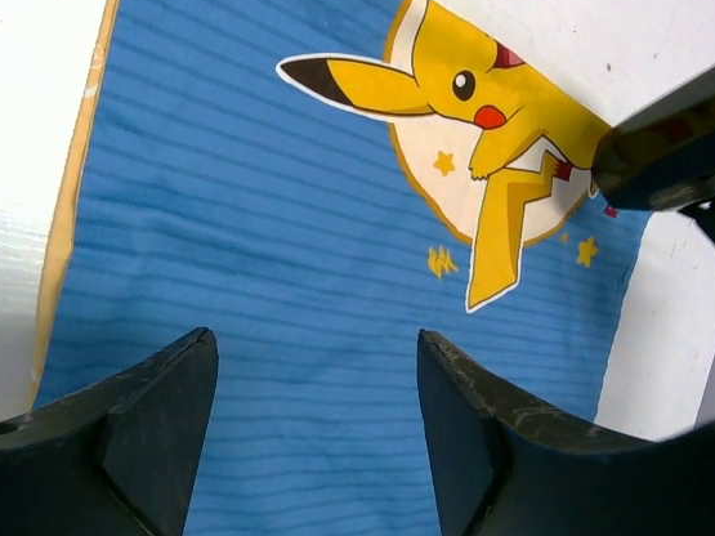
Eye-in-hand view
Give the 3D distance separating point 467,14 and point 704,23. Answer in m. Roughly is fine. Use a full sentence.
distance from point 467,14 to point 704,23 is roughly 0.33 m

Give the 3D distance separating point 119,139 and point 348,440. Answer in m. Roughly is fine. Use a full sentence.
distance from point 119,139 to point 348,440 is roughly 0.22 m

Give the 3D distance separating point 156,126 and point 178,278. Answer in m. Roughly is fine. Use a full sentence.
distance from point 156,126 to point 178,278 is roughly 0.07 m

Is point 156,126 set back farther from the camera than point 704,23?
Nope.

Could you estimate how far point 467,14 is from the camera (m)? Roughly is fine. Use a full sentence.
Along the camera's viewing axis, point 467,14 is 0.34 m out.

